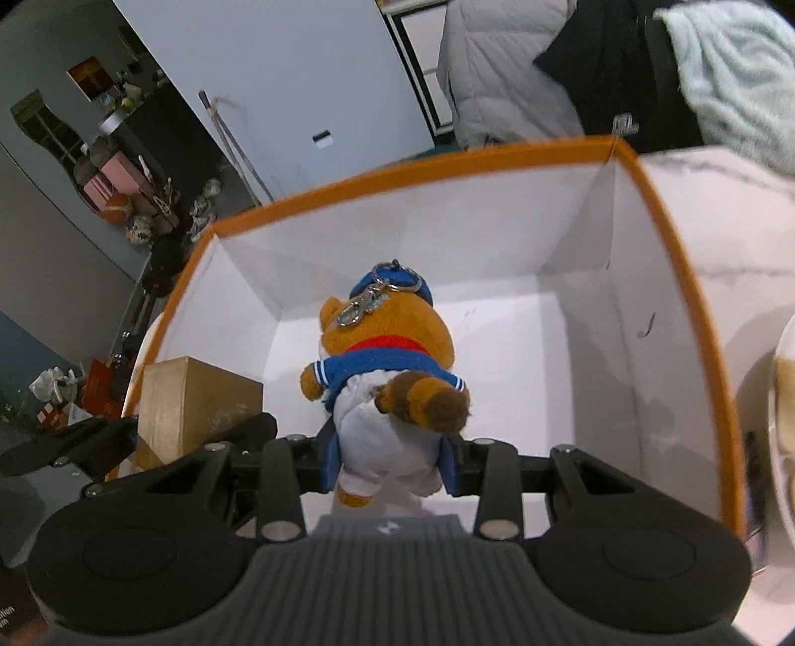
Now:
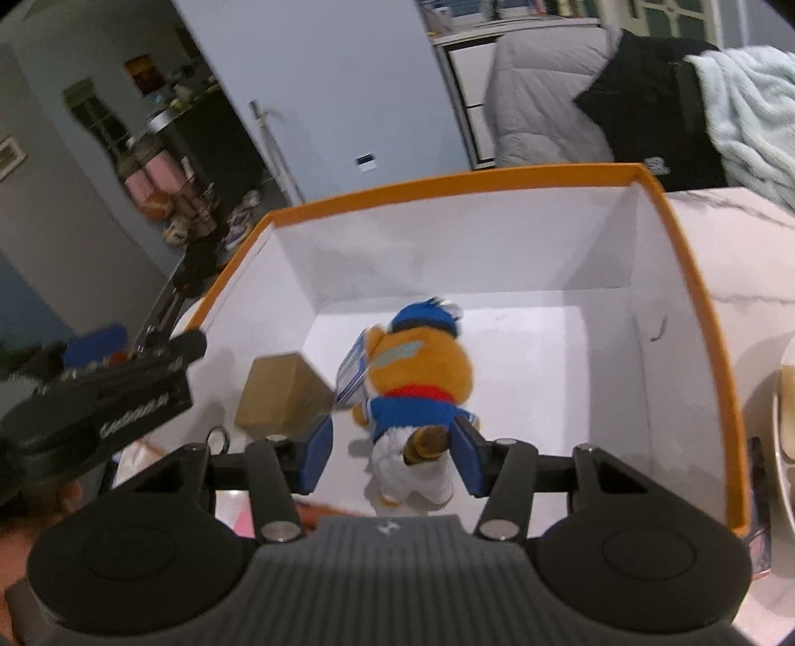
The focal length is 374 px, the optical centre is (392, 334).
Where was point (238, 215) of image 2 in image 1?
[200, 206]
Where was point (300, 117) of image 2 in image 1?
[251, 101]
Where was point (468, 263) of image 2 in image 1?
[432, 255]
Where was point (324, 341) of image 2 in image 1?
[288, 348]
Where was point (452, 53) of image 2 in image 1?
[403, 21]
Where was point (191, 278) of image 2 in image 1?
[159, 277]
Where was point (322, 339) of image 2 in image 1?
[285, 346]
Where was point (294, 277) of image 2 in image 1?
[251, 285]
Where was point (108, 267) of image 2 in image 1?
[75, 278]
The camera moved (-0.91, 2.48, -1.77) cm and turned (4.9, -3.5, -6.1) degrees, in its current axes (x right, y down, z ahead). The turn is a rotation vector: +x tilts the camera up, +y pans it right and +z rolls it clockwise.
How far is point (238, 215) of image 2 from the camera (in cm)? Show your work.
Match in image 1: (200, 206)
Lens distortion: too large to triangulate
Depth by eye ≈ 248.4 cm
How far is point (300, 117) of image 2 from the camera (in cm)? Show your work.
Match in image 1: (251, 101)
Lens distortion: too large to triangulate
Depth by eye ≈ 139.9 cm
